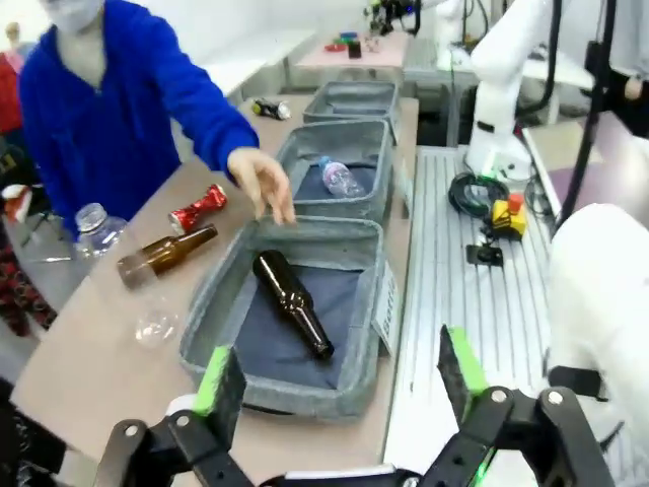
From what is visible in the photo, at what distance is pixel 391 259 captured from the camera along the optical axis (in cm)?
61.1

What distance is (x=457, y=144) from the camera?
6.869ft

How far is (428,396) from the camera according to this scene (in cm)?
55.0

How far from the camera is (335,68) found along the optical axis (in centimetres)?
194.7

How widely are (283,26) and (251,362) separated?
3.66 m

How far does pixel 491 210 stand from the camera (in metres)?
0.85

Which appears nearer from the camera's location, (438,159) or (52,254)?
(438,159)

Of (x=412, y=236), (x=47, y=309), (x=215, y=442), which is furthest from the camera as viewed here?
(x=47, y=309)

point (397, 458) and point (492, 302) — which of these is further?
point (492, 302)

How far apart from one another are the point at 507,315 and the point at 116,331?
708 mm

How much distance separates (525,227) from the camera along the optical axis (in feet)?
2.50

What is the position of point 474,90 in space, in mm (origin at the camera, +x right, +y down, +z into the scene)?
(960, -1018, 2087)

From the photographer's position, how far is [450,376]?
0.12m

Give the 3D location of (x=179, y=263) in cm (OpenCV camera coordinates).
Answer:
(-26.4, 2.6, 63.4)

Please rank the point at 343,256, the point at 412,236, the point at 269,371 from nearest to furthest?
the point at 269,371 → the point at 343,256 → the point at 412,236

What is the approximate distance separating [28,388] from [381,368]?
1.889 ft

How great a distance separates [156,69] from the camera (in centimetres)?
66.9

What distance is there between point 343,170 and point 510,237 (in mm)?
424

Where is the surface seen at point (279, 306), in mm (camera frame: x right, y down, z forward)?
(-64, 82, 513)

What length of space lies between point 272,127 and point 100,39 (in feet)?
1.80

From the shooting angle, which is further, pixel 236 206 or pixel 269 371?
pixel 236 206

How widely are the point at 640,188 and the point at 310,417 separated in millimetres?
934

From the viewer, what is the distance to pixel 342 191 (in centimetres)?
69.9
